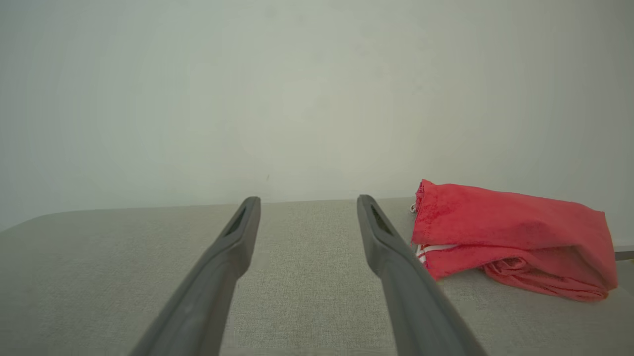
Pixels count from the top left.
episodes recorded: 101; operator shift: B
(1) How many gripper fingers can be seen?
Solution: There are two gripper fingers in view.
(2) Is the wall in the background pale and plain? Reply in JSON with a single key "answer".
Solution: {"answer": "yes"}
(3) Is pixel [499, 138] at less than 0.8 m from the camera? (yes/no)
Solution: yes
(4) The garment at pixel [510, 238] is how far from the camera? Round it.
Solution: ~0.25 m
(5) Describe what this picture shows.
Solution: A folded red cloth item lies on the right of a grey surface in front of a pale wall, with two dark gripper fingers reaching in from the bottom.
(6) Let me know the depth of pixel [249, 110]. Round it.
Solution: ~0.60 m
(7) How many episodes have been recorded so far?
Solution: 101 episodes
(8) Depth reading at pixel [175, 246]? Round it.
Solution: ~0.36 m
